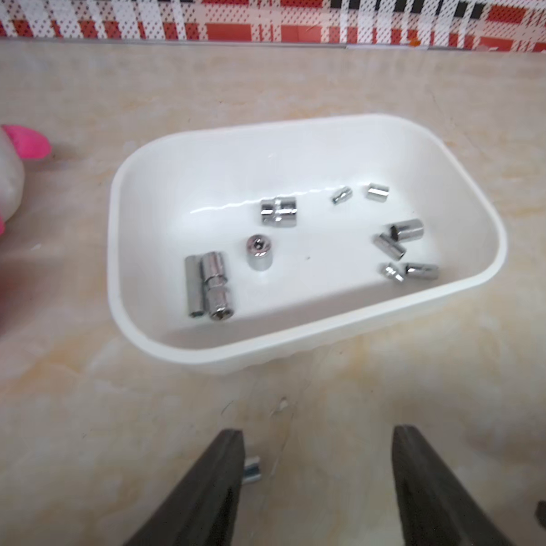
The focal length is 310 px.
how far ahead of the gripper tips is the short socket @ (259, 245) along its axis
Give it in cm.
15.7

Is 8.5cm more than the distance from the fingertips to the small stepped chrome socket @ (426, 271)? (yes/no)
no

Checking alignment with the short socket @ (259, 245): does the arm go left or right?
left

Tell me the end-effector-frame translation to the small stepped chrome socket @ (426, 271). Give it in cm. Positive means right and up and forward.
[9.1, -2.9, 16.3]

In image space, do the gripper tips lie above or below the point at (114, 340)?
below

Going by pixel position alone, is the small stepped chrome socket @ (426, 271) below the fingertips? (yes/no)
no

